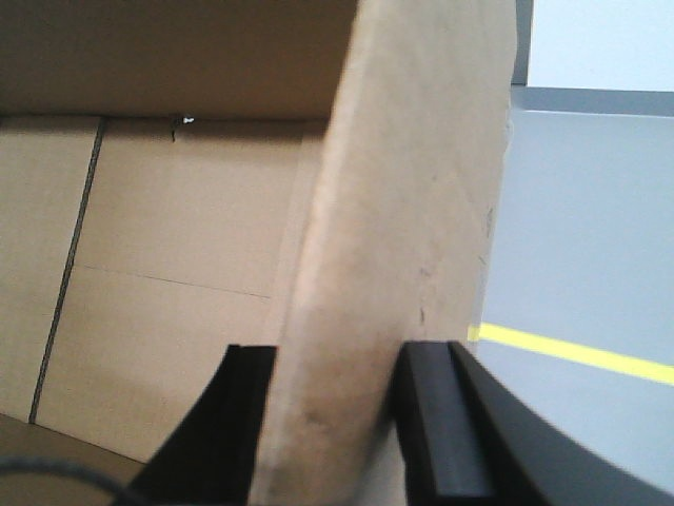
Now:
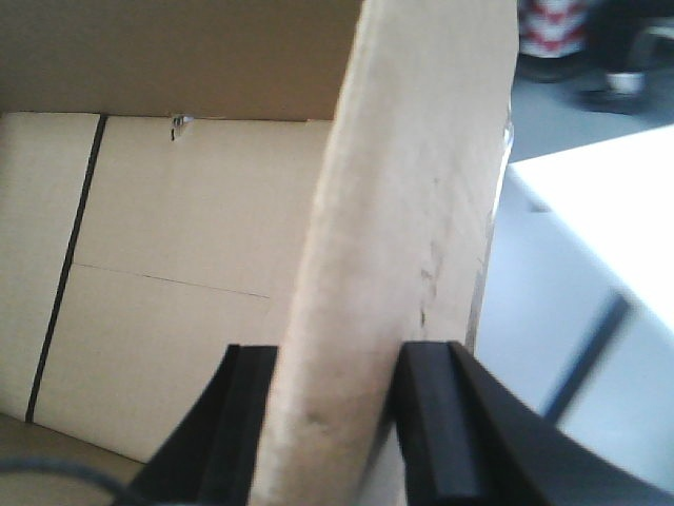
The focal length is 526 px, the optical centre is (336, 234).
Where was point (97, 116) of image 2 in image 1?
[98, 118]
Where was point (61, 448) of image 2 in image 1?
[66, 448]
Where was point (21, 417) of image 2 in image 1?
[24, 419]
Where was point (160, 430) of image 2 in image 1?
[164, 430]
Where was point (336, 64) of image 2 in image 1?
[338, 69]
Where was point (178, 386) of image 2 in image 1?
[182, 386]
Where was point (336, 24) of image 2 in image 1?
[338, 30]
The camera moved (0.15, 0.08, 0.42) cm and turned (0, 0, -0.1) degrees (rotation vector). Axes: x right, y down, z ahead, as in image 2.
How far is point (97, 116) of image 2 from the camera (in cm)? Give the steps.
Match in image 1: (98, 118)
Lens distortion: small
Corrected for the turn = (98, 118) rotated by (0, 0, 0.1) degrees = (98, 118)
Shift in y = 118 − 116 = 2 px, too small to triangulate
Depth ≈ 43.8 cm
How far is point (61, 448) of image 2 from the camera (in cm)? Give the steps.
Match in image 1: (66, 448)
Lens distortion: small
Corrected for the turn = (66, 448) rotated by (0, 0, 0.1) degrees = (66, 448)
Shift in x = 66 − 61 = 5 px, too small to triangulate
Depth ≈ 37.7 cm
